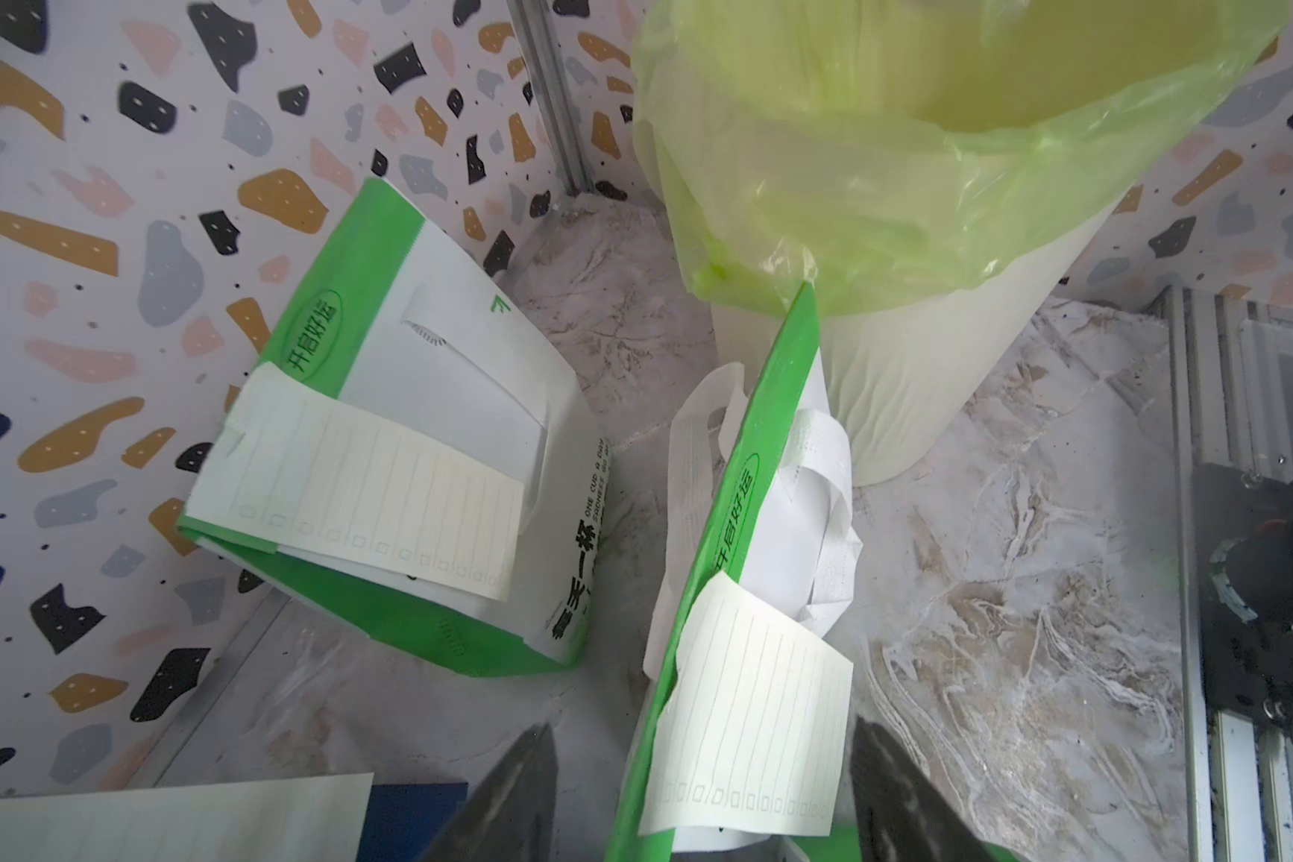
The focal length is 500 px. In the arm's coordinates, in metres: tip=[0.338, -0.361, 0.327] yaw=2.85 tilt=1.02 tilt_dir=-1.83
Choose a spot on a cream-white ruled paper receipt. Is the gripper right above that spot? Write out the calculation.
Cream-white ruled paper receipt: pixel (747, 706)
Spot straight below the gripper: (723, 767)
Offset right in the image ≈ 0.009 m
Offset up in the image ≈ 0.016 m
Image right, in the arm's axes = (cos(yaw), sin(yaw)) = (cos(2.85), sin(2.85)) = (-0.958, 0.287)
Image up, in the arm's axes = (-sin(yaw), cos(yaw)) = (-0.287, -0.958)
Move = offset right × image right + offset up × image up = 0.009 × (-0.958, 0.287) + 0.016 × (-0.287, -0.958) = (-0.013, -0.013) m
Target = tip + move = (0.338, -0.361) + (-0.013, -0.013) = (0.325, -0.374) m
Length of the move = √((-0.013)² + (-0.013)²) = 0.018 m
Lined up (within 0.02 m)? 0.018 < 0.02, so yes
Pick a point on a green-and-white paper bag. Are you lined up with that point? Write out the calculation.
Green-and-white paper bag: pixel (737, 496)
Spot straight below the gripper: (723, 767)
Offset right in the image ≈ 0.007 m
Offset up in the image ≈ 0.073 m
Image right, in the arm's axes = (cos(yaw), sin(yaw)) = (cos(2.85), sin(2.85)) = (-0.958, 0.287)
Image up, in the arm's axes = (-sin(yaw), cos(yaw)) = (-0.287, -0.958)
Move = offset right × image right + offset up × image up = 0.007 × (-0.958, 0.287) + 0.073 × (-0.287, -0.958) = (-0.028, -0.068) m
Target = tip + move = (0.338, -0.361) + (-0.028, -0.068) = (0.310, -0.429) m
Length of the move = √((-0.028)² + (-0.068)²) = 0.074 m
Lined up (within 0.02 m)? 0.074 ≥ 0.02, so no
